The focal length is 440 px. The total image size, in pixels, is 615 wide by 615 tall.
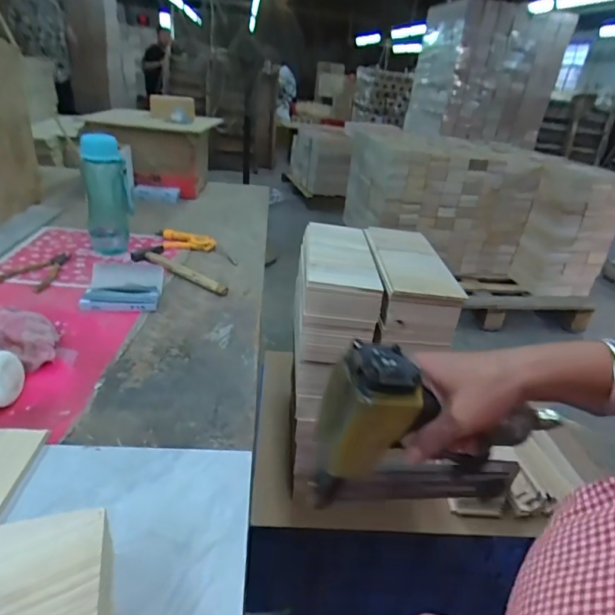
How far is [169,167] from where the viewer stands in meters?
1.271

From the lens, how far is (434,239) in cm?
243.0

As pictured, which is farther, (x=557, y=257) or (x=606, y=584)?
(x=557, y=257)

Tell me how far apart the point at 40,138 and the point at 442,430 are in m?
2.156

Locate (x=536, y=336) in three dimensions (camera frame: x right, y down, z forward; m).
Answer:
(1.168, 0.148, 2.238)

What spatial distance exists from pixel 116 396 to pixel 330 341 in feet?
0.946

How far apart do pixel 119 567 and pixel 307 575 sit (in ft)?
2.081

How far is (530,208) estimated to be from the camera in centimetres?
234.2

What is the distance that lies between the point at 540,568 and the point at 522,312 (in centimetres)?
222.7

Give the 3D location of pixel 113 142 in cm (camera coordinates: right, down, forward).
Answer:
(-37.2, -31.5, 84.3)

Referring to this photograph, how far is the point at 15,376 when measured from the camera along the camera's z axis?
0.531 metres

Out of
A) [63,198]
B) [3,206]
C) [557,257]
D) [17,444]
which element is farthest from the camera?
[557,257]

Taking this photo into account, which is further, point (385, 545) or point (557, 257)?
point (557, 257)

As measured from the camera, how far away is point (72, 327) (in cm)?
68.5

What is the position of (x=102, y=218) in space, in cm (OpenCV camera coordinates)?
(-43.8, -18.9, 93.9)

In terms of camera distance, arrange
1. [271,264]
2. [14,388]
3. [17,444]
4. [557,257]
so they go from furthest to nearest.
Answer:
[271,264] > [557,257] > [14,388] > [17,444]

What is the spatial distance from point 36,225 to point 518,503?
119.0 centimetres

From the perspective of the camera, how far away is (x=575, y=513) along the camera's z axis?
0.691 feet

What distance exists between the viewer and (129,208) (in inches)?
36.59

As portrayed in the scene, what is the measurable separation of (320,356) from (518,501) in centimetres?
46.7

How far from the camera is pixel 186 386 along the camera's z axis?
1.914 ft

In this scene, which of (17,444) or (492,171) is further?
(492,171)

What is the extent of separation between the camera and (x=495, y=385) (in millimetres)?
333
